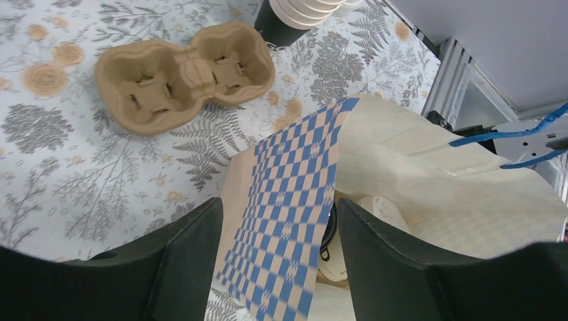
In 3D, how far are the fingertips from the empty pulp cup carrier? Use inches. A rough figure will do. Approx. 11 inches.
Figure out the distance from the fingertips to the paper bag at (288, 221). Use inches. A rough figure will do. Approx. 2 inches.
